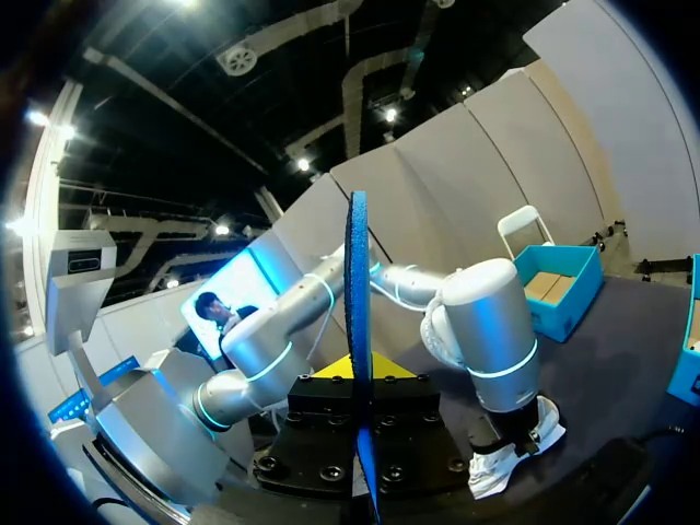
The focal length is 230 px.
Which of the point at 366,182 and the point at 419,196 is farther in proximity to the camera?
the point at 419,196

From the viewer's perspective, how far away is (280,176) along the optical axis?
18.430 feet

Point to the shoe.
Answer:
(509, 448)

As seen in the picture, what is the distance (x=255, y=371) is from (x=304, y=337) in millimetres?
1756

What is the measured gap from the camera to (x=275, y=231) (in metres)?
2.03

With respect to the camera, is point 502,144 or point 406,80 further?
point 406,80

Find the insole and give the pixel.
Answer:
(358, 284)

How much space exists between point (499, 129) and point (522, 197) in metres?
0.67

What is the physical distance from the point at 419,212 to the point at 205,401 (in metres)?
1.89

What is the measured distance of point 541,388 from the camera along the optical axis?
39.9 centimetres

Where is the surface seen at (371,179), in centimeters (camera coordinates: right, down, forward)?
(5.1, -71.6, 175.4)

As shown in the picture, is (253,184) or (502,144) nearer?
(502,144)

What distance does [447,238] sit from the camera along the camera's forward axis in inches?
76.51

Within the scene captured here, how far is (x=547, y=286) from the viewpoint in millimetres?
700

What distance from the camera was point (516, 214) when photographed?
1.69 m

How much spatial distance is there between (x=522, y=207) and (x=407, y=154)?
3.897ft

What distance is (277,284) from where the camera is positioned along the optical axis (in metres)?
2.00

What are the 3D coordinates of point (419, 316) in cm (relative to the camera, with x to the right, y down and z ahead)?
(44.5, 38.9, 182.2)

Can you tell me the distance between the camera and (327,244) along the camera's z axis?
1.88 m
